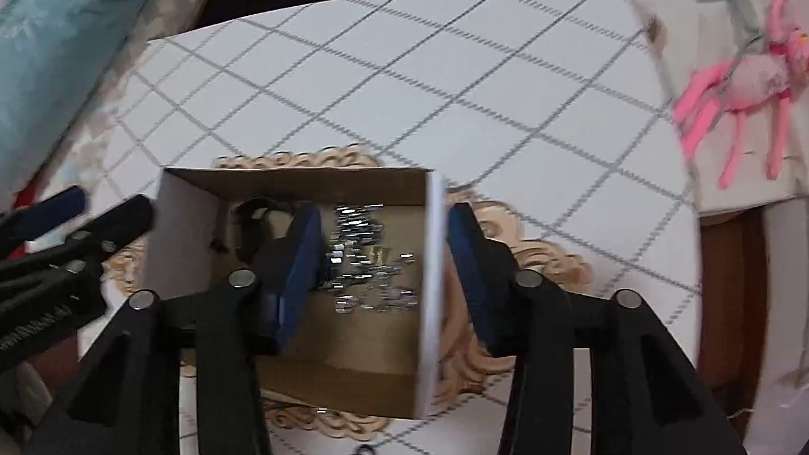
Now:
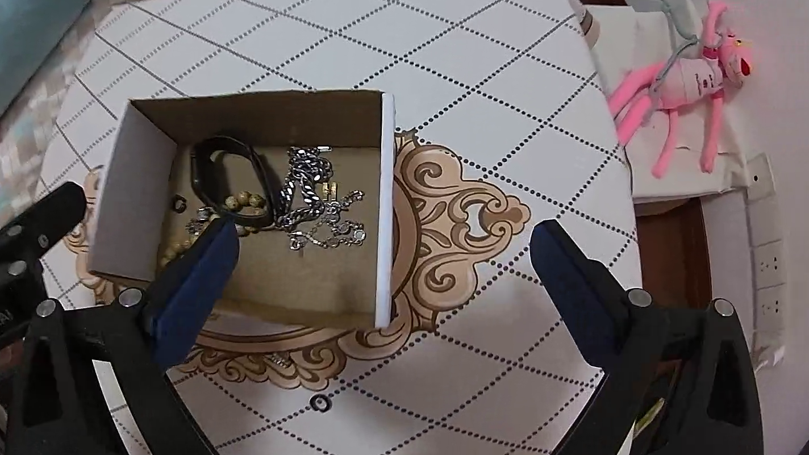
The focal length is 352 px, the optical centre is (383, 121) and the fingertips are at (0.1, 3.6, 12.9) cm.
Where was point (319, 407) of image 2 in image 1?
out of view
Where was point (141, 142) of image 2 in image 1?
[181, 203]
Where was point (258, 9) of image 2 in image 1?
[298, 44]
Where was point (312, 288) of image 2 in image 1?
[360, 351]
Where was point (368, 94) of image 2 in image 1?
[412, 171]
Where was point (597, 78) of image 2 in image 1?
[669, 107]
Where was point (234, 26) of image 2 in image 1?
[273, 65]
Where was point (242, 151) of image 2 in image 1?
[287, 210]
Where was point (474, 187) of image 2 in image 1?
[534, 247]
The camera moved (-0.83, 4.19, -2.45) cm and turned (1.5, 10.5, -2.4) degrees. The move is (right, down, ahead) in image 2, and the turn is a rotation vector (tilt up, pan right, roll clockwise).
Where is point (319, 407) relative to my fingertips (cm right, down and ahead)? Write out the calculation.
Same point in image 1: out of view, so can't triangulate
Depth ≈ 16.3 cm
Right of the camera ≈ -4.1 cm
Down from the camera ≈ 17.9 cm
From the fingertips = (right, down, depth) - fingertips = (-4.1, 17.9, 16.3) - (0.1, 3.6, 12.9) = (-4.2, 14.3, 3.4) cm
If I closed now, would that point be between the fingertips? no
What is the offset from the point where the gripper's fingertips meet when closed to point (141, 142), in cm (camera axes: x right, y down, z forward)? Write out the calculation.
Same point in image 1: (181, 203)
Lens distortion: too large to triangulate
Depth ≈ 20.1 cm
Right of the camera ≈ -16.8 cm
Down from the camera ≈ 1.4 cm
From the fingertips = (right, down, depth) - fingertips = (-16.8, 1.4, 20.1) - (0.1, 3.6, 12.9) = (-16.9, -2.2, 7.2) cm
If I closed now, would that point be between the fingertips? no
